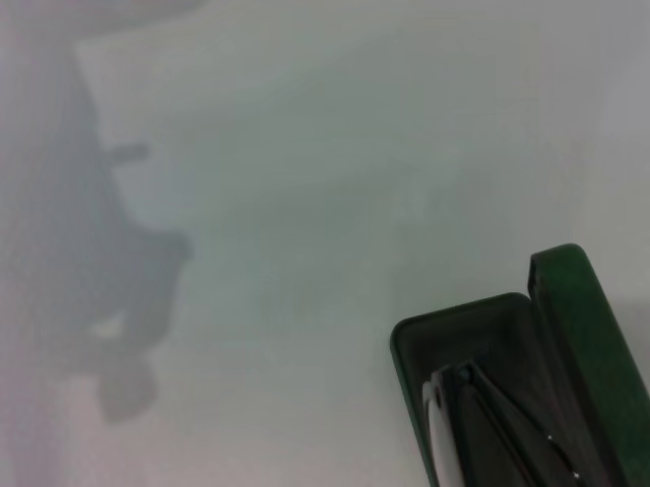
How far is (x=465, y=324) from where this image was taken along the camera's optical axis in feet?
0.848

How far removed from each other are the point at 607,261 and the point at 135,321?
0.207m

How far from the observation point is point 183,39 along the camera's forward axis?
0.306 meters

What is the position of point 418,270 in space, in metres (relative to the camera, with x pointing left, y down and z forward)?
(-0.038, 0.011, 0.271)

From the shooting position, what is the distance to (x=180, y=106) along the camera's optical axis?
0.963 feet

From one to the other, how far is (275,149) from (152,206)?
0.062m

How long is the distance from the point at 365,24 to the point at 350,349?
164 mm

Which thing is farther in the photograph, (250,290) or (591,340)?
(250,290)

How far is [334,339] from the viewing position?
260 millimetres

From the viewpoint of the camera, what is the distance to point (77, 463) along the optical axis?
9.45 inches

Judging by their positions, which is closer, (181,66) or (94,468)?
(94,468)

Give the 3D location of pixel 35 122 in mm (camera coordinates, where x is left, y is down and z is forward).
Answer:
(138, -57, 289)

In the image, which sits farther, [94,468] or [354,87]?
[354,87]

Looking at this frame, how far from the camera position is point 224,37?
1.008ft

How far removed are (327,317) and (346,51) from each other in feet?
0.443

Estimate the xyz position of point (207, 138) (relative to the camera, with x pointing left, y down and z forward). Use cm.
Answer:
(5.8, -5.0, 28.8)

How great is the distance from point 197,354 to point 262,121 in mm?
113

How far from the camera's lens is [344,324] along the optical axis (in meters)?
0.262

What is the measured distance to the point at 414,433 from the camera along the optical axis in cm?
24.8

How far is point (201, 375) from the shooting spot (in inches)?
9.95

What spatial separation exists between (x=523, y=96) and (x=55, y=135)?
8.75 inches
